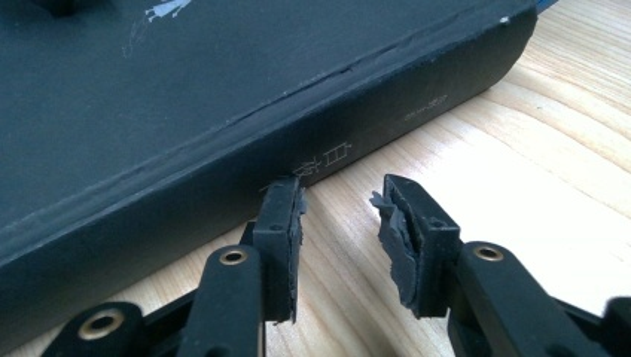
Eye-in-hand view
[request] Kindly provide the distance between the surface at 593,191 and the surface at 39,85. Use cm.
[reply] 17.9
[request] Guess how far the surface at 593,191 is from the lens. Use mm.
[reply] 112
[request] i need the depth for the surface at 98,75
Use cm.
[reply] 9.1
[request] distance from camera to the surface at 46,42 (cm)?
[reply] 10.1
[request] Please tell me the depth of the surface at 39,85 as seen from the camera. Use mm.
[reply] 91
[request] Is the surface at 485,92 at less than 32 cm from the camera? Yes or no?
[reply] Yes
